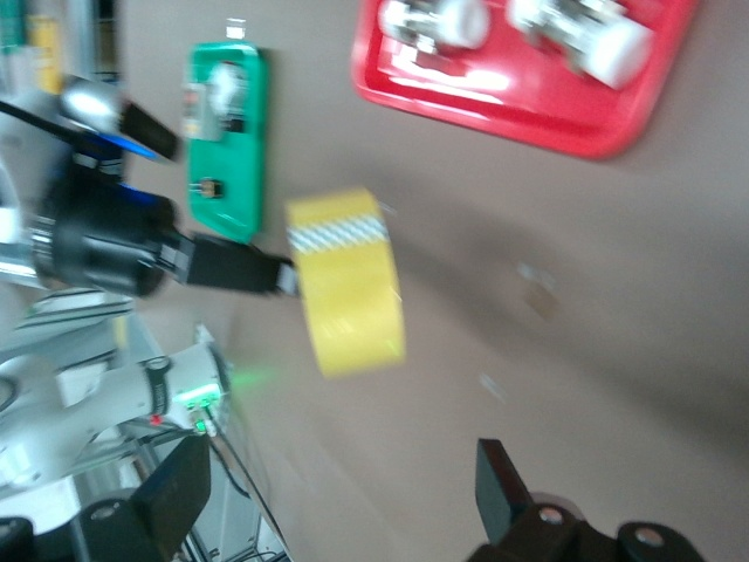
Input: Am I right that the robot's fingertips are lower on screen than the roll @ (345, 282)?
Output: Yes
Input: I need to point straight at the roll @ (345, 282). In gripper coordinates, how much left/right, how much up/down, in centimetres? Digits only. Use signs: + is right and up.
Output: (-0.7, 4.8)
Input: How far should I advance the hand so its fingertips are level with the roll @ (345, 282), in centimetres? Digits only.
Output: 10.6
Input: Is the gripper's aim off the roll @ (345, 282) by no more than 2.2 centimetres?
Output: No
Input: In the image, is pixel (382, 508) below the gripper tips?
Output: Yes
